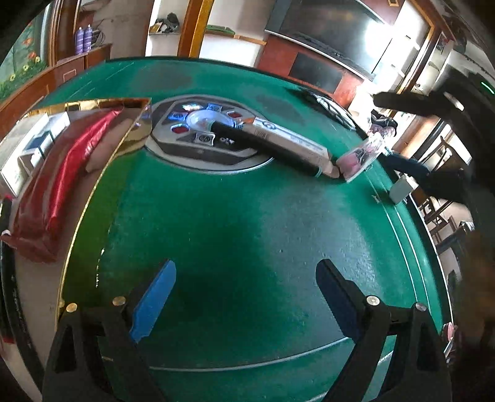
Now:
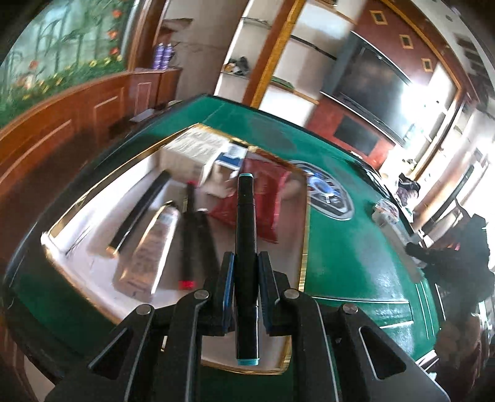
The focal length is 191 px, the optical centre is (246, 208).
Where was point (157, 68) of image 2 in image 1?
[80, 53]
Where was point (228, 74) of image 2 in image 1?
[156, 34]
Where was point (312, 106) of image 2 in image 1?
[259, 47]
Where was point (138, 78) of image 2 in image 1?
[62, 69]
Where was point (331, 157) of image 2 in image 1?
[259, 85]
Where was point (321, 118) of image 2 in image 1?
[271, 58]
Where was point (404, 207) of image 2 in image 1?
[382, 146]
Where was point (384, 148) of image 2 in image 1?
[351, 84]
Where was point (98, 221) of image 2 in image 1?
out of view
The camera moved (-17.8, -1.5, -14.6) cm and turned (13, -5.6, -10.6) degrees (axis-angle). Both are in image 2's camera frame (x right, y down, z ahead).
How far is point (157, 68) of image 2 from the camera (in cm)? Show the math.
Match in image 1: (80, 53)
Lens distortion: too large to triangulate
Estimated depth ≈ 104.0 cm
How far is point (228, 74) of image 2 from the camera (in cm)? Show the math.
Match in image 1: (156, 34)
Lens distortion: too large to triangulate
Estimated depth ≈ 123.3 cm
